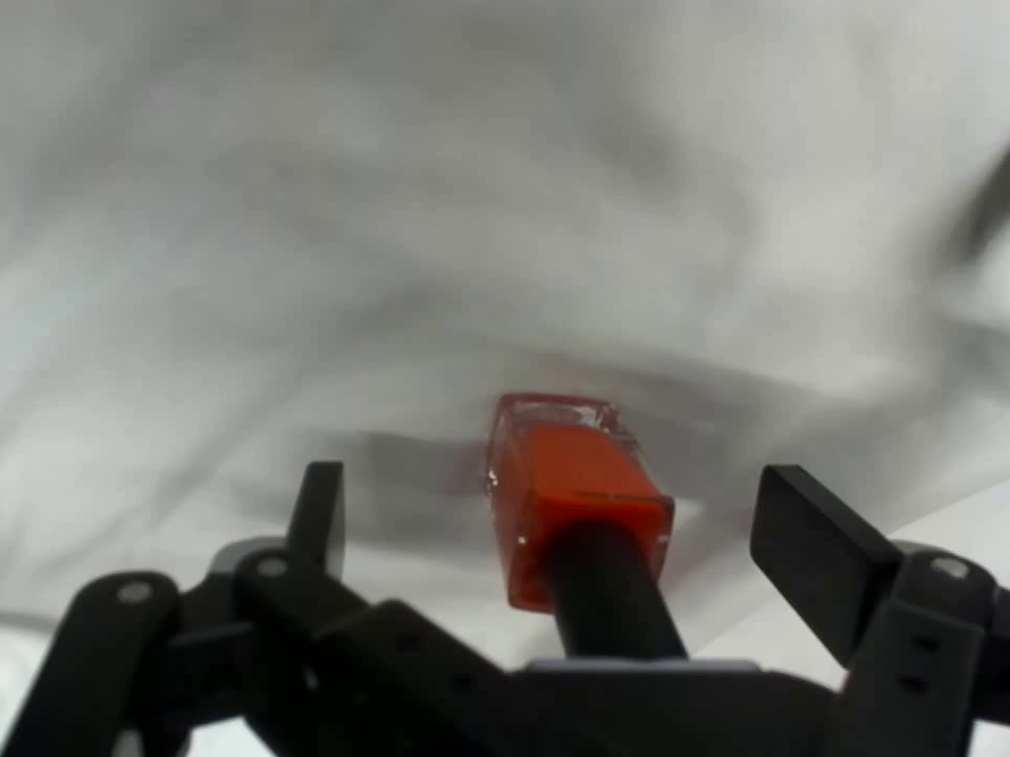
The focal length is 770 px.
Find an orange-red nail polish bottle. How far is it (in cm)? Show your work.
Location: (588, 463)
Endpoints: (492, 510), (652, 479)
Apparent size = sqrt((652 - 492)**2 + (510 - 479)**2) = 163 px
Physical size ~ 3.2 cm
Distance from the camera = focal length * physical size / apparent size = 770 * 3.2 / 163 = 15.1 cm
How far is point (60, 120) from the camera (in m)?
0.147
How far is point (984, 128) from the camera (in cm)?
14.7
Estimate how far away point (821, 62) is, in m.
0.143
